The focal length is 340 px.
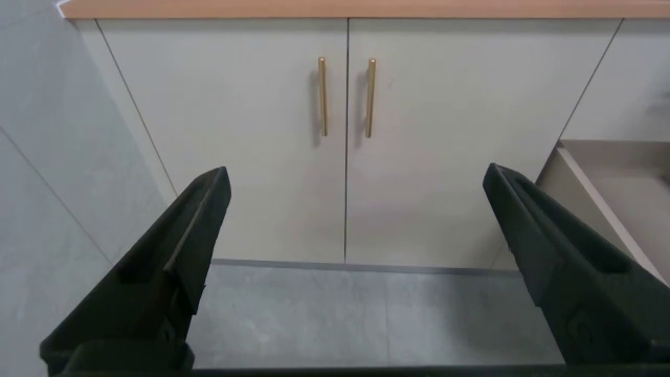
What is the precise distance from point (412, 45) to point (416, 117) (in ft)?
0.448

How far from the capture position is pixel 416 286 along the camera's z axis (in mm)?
1038

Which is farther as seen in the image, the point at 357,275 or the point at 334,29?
the point at 357,275

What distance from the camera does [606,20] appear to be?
505 mm

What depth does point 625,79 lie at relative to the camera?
57.4 cm

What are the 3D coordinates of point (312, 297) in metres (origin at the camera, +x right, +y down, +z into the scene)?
(-0.064, 0.303, 1.016)

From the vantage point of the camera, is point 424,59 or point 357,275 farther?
point 357,275

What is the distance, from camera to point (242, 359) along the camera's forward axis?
89.5cm

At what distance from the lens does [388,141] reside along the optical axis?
67.8 centimetres

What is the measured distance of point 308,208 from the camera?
32.43 inches

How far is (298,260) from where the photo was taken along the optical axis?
0.970 meters

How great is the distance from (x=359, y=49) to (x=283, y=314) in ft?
2.453

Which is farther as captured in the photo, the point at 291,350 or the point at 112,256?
the point at 291,350

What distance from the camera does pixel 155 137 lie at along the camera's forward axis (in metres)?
0.690

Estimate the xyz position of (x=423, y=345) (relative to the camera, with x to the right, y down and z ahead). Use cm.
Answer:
(24.2, 40.1, 91.3)

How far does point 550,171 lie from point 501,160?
10.1 cm

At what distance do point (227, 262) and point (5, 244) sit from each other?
2.174 ft
